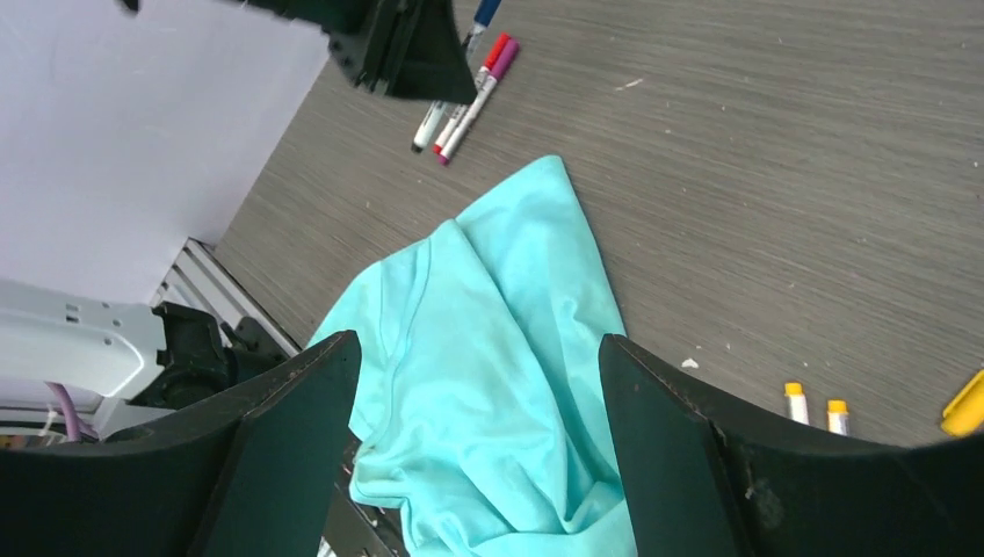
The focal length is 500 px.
Is the yellow cap at (966, 406) right of the gripper or left of it?
1) left
2) right
Answer: 2) right
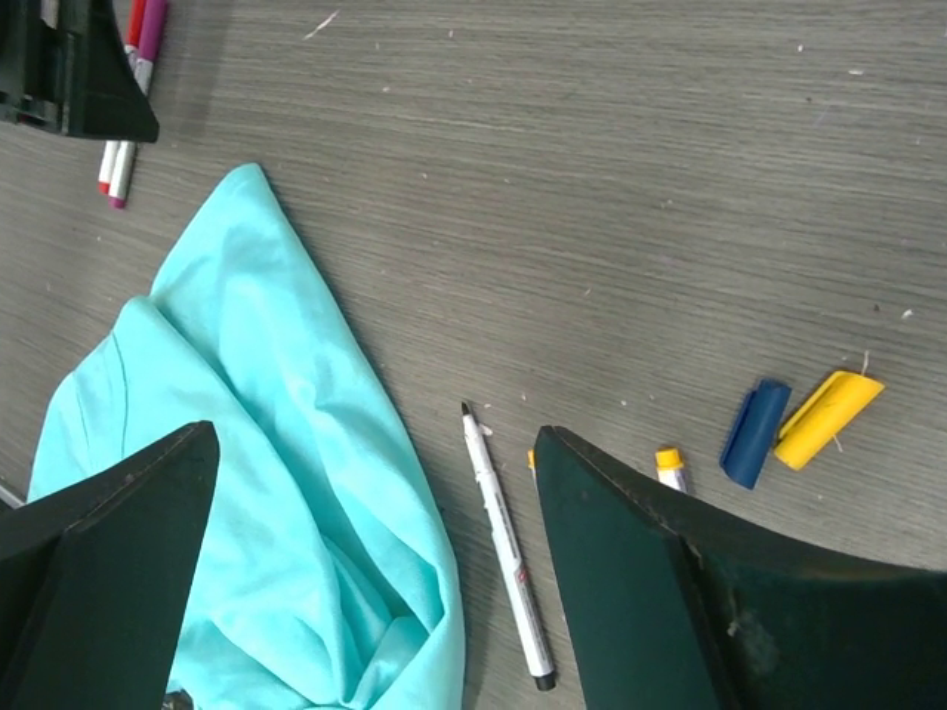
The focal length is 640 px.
Is the blue cap at (752, 432) right of the gripper or left of it?
1) right
2) left
Answer: 1) right
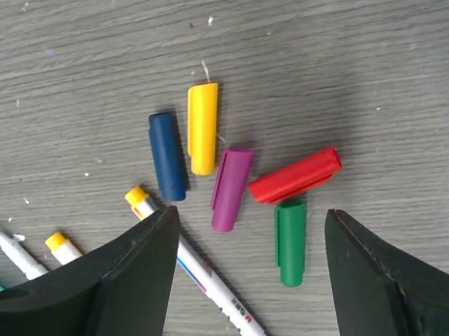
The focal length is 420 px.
Is the orange-tipped pen at (215, 289) right of the gripper or left of it?
1) left
2) right
Answer: 1) left
